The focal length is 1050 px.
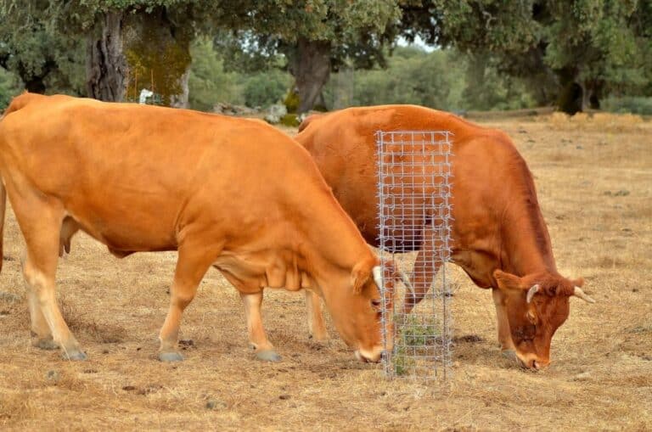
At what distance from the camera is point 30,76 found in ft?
128

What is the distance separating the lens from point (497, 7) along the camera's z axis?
31.4 m

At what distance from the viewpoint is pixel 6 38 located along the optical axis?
2950 centimetres

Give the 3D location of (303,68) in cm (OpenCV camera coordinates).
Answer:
(-86, -566, 4028)

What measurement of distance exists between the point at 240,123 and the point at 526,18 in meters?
24.1

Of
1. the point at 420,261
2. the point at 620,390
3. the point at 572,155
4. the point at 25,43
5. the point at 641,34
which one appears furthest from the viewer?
the point at 641,34

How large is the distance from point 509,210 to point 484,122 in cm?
2875

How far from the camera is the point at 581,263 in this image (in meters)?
13.4

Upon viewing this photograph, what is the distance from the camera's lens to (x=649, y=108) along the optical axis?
4350 centimetres

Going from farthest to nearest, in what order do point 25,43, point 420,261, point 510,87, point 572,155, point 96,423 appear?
point 510,87, point 25,43, point 572,155, point 420,261, point 96,423

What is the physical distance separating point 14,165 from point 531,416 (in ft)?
14.7

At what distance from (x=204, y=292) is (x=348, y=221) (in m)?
3.42

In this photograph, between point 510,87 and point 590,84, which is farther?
point 510,87

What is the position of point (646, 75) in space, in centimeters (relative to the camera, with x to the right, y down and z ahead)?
(1471, -643, 4828)

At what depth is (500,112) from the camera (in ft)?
155

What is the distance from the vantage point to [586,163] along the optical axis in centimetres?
2445

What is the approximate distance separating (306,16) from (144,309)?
11031 millimetres

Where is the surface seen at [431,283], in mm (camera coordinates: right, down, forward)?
(954, 613, 9492)

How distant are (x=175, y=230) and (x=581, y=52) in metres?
38.9

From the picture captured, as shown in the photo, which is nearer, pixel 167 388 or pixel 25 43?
pixel 167 388

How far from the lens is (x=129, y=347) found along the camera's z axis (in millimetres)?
8820

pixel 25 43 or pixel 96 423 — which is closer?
pixel 96 423

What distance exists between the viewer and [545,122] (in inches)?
1395
